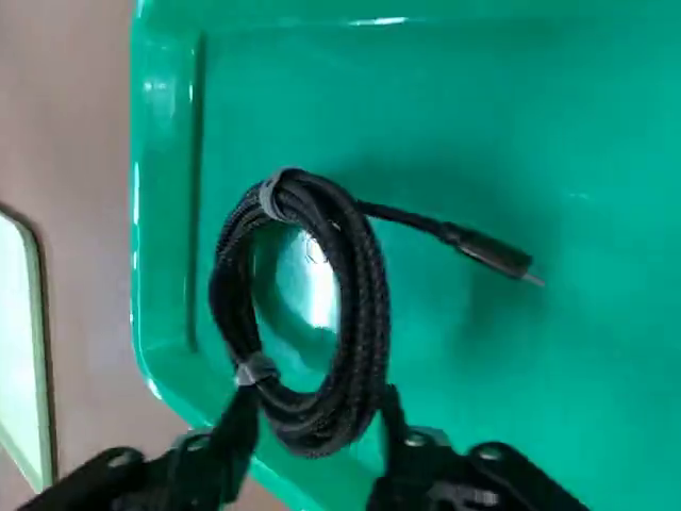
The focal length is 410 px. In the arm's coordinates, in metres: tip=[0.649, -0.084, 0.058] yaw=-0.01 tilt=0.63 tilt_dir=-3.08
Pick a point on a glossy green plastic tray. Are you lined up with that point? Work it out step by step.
Glossy green plastic tray: at (159, 214)
Spot straight below the gripper: (319, 401)
Gap right in the picture: about -0.161 m
Gap up in the picture: about 0.064 m
Picture right, in the arm's axes = (cos(yaw), sin(yaw)) = (cos(-0.01), sin(-0.01)) = (1.000, -0.010)
Picture up, in the arm's axes = (-sin(yaw), cos(yaw)) = (0.010, 1.000)
Move = gap right * picture right + gap up * picture up = -0.161 * (1.000, -0.010) + 0.064 * (0.010, 1.000) = (-0.160, 0.066) m
Target = tip + move = (0.649, -0.084) + (-0.160, 0.066) = (0.489, -0.018) m
Distance to move = sqrt((-0.160)^2 + 0.066^2) = 0.173 m
Lined up (within 0.02 m)? 0.173 >= 0.02, so no
